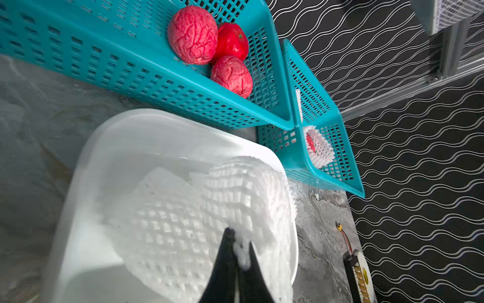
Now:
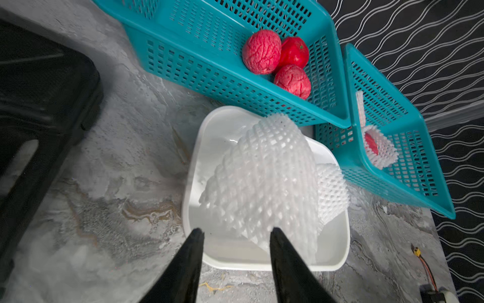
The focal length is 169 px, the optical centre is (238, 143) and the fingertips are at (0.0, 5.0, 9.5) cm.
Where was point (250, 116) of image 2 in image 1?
[179, 122]
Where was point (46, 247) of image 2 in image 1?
out of view
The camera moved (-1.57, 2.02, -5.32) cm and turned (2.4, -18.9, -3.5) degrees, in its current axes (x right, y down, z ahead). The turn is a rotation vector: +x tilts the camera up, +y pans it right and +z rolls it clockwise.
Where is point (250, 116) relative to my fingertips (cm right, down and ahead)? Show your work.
In image 1: (179, 122)
Lens distortion: small
With the camera's turn undone = (179, 122) rotated by (-2.4, 18.9, 3.5) degrees = (238, 128)
Shift in x = 238 - 250 = -12 px
Pixels from centre = 238 - 238 = 0 px
Depth = (focal length * move right - pixels from centre * move ahead) / shift = (169 * (-1.57) - 0 * (-5.32)) / (-12) = (-265.33 - 0) / (-12) = -265.33 / (-12) = 22.1 cm
Right of the camera ≈ 1.5 cm
Down from the camera ≈ -3.3 cm
From the fingertips = (right, down, depth) - fingertips = (1.5, -3.3, 22.1) - (0.0, 5.0, 9.5) = (1.5, -8.3, 12.6) cm
Would the fingertips close on that exact spot? no
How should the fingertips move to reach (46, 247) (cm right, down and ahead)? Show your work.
In image 1: out of view, so can't triangulate
Depth by eye ≈ 14.9 cm
Right of the camera ≈ -16.9 cm
Down from the camera ≈ 8.6 cm
From the fingertips = (right, down, depth) - fingertips = (-16.9, 8.6, 14.9) - (0.0, 5.0, 9.5) = (-16.9, 3.6, 5.4) cm
Would the fingertips close on that exact spot? no
